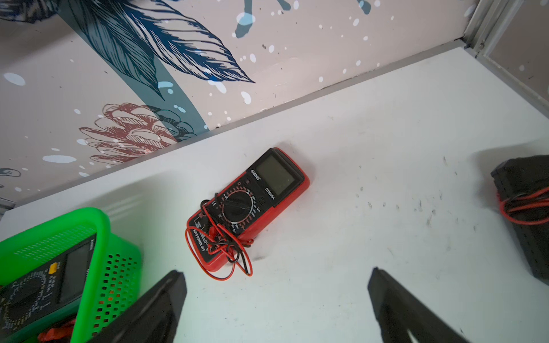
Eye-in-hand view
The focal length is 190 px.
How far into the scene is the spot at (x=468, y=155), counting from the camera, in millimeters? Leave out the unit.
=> 261
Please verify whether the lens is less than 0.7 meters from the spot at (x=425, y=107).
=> Yep
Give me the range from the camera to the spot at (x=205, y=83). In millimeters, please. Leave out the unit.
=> 391
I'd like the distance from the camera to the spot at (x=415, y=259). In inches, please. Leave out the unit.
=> 8.9
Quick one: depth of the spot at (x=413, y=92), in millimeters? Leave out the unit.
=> 331
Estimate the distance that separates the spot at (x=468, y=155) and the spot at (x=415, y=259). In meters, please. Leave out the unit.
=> 0.156
